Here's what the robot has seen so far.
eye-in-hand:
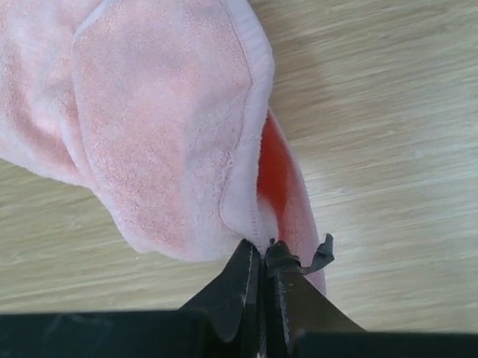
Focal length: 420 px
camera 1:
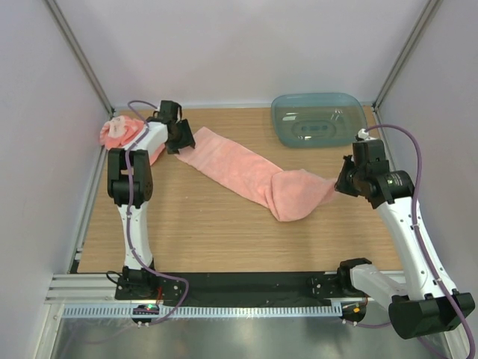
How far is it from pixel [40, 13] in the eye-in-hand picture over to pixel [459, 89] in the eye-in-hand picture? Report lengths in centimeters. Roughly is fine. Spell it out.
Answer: thirty-four centimetres
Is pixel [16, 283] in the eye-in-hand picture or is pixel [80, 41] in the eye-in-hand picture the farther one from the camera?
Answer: pixel [16, 283] in the eye-in-hand picture
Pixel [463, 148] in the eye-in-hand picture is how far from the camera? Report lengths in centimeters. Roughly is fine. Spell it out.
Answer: thirty centimetres
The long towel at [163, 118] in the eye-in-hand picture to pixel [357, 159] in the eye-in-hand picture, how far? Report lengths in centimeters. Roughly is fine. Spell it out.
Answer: fifteen centimetres
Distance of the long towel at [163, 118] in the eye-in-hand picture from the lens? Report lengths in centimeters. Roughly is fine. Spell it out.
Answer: thirty-two centimetres
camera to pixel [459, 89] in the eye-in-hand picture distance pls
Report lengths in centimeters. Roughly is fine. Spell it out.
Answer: thirty centimetres
